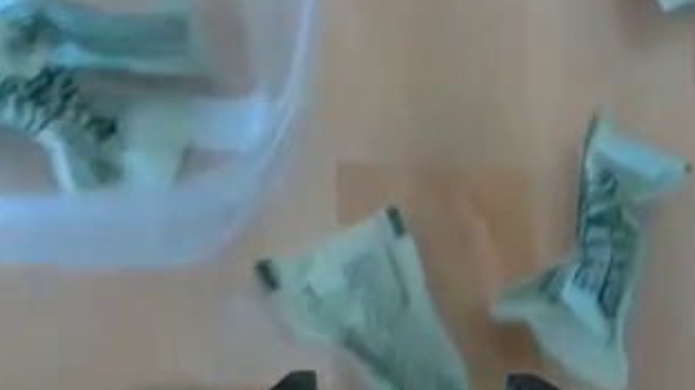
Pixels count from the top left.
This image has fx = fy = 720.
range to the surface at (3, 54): 13.7 cm
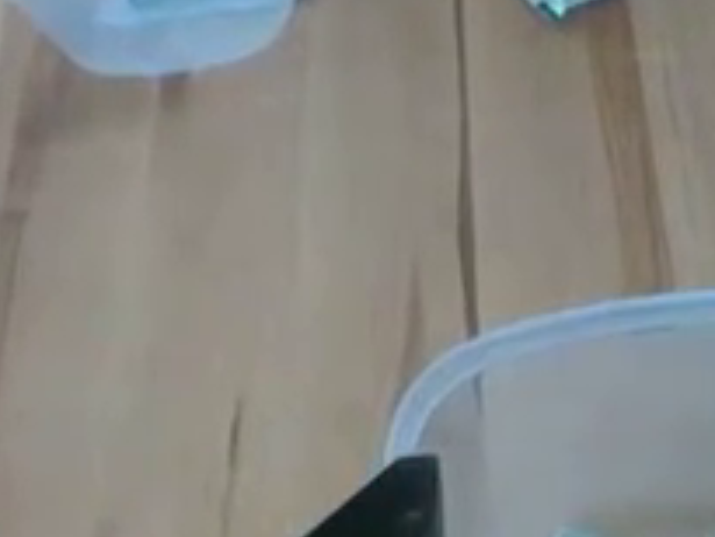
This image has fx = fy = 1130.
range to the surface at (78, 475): 26.3 cm
